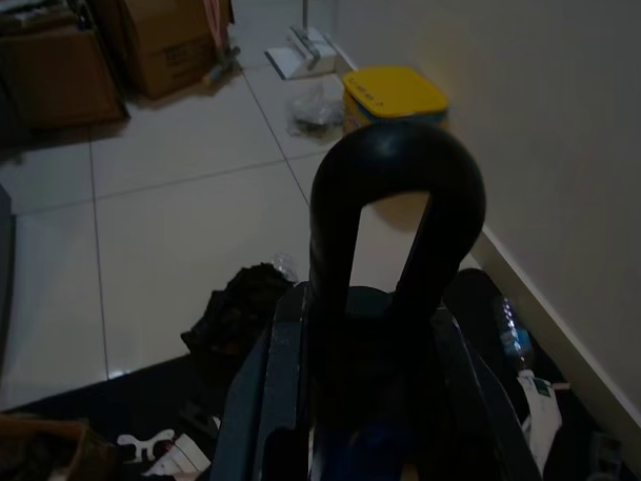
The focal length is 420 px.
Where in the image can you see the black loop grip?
[397, 188]

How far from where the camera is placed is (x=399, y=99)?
3.013 ft

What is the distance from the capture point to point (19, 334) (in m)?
0.828

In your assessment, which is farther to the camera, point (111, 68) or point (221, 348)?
point (111, 68)

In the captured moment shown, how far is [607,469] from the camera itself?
0.684 m

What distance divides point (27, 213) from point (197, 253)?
430 mm

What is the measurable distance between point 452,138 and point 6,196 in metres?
1.156

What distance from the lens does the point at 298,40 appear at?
4.786 feet

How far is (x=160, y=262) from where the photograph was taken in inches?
36.75

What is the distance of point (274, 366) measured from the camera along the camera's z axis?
68mm

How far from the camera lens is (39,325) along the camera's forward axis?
33.02 inches

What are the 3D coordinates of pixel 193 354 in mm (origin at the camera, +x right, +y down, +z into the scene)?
(-238, 213, 783)

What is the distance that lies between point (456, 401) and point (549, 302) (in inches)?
34.32

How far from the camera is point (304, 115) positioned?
1.203 m

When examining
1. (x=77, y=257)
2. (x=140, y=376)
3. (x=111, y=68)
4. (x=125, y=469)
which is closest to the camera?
(x=125, y=469)

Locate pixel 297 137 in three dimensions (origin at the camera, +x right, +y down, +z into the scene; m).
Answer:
(-0.067, -0.302, 1.234)

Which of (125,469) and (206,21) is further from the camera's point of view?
(206,21)

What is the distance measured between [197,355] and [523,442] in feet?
2.534
